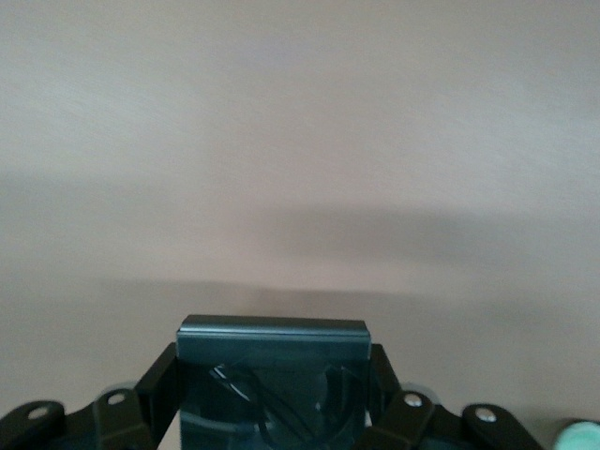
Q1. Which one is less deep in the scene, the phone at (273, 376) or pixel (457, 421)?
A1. Going with pixel (457, 421).

